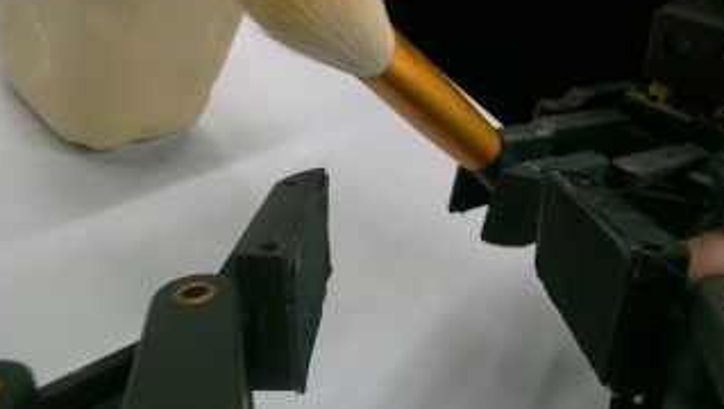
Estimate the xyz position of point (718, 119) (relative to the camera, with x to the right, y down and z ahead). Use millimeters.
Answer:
(128, -31, 170)

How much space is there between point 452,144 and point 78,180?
7.44 inches

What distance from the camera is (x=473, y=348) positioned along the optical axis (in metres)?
0.292

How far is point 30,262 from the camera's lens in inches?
8.06

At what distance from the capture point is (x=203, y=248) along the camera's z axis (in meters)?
0.248

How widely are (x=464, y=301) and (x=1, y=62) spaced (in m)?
0.281

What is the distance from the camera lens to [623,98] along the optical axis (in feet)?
0.642

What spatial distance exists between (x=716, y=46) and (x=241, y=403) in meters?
0.189

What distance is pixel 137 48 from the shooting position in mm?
212

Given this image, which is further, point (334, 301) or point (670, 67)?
point (334, 301)

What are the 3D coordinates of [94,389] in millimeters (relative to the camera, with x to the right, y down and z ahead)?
(-36, 25, 67)

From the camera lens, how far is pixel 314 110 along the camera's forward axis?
0.372 m

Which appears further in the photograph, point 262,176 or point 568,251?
point 262,176

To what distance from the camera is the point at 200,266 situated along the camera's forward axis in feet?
0.792

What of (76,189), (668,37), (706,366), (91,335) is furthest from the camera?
(76,189)

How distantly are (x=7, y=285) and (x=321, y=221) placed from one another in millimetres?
162

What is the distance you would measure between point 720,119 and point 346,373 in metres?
0.191

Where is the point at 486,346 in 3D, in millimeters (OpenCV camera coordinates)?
(77, 87, 299)

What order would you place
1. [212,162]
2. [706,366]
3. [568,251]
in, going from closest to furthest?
[706,366], [568,251], [212,162]

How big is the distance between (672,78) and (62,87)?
0.837 ft

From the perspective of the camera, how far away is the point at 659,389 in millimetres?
75

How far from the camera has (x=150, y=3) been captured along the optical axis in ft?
0.649

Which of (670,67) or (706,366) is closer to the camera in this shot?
(706,366)
